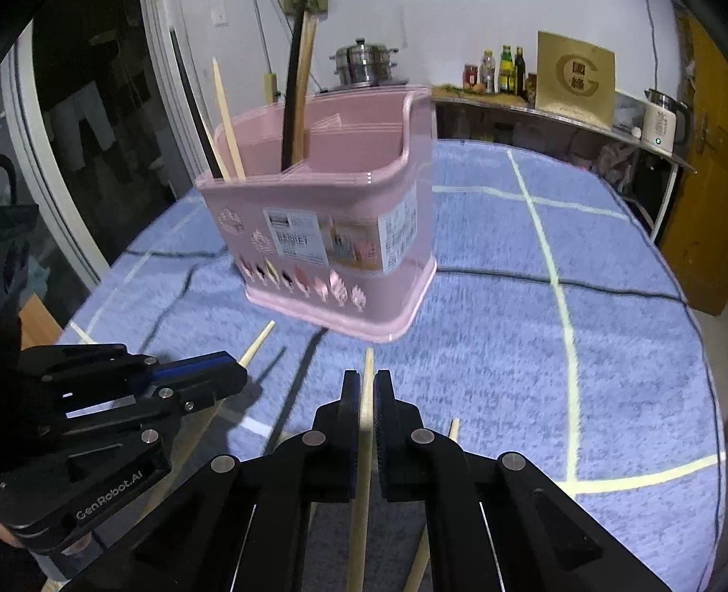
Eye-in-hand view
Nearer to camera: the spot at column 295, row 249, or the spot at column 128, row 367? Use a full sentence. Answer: Of the two, the spot at column 295, row 249 and the spot at column 128, row 367, the one nearest the camera is the spot at column 128, row 367.
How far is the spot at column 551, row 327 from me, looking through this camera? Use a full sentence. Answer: Relative to the camera, the spot at column 551, row 327 sits at a depth of 17 cm.
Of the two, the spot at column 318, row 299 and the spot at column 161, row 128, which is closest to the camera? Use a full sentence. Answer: Of the spot at column 318, row 299 and the spot at column 161, row 128, the lower depth value goes to the spot at column 318, row 299.
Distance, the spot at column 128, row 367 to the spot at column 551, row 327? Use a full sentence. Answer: The spot at column 128, row 367 and the spot at column 551, row 327 sit about 25 cm from each other.
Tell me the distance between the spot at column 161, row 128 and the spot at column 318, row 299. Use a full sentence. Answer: Measured point to point, the spot at column 161, row 128 and the spot at column 318, row 299 are 192 cm apart.
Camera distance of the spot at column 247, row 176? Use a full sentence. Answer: The estimated depth of the spot at column 247, row 176 from the camera is 20 cm.
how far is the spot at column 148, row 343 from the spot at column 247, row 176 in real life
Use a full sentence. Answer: The actual distance between the spot at column 247, row 176 and the spot at column 148, row 343 is close to 17 cm.
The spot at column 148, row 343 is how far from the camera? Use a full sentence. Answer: The camera is separated from the spot at column 148, row 343 by 21 cm.
